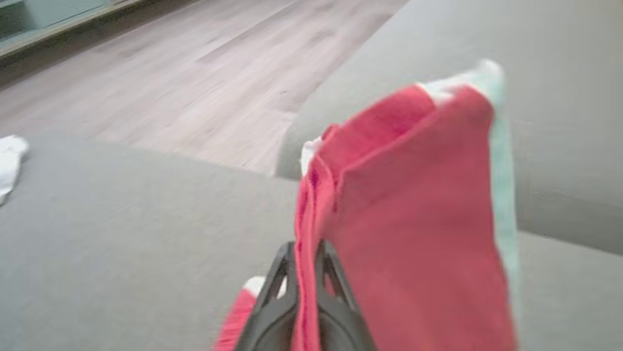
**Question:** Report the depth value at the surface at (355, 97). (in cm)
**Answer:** 56.7 centimeters or so.

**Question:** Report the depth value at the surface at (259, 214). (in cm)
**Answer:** 33.4 centimeters or so.

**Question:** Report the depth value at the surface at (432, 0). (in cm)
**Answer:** 95.3 centimeters or so.

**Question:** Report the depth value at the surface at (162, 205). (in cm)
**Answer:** 35.2 centimeters or so.

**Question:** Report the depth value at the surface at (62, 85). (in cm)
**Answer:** 170.9 centimeters or so.

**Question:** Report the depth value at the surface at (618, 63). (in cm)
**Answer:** 61.3 centimeters or so.

